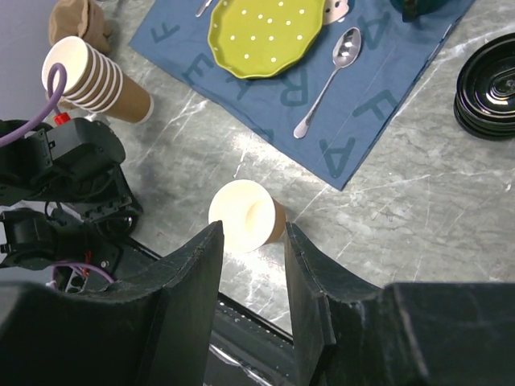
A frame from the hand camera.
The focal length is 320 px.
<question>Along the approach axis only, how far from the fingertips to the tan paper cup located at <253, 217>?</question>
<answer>The tan paper cup located at <253, 217> is 14.8 cm ahead.</answer>
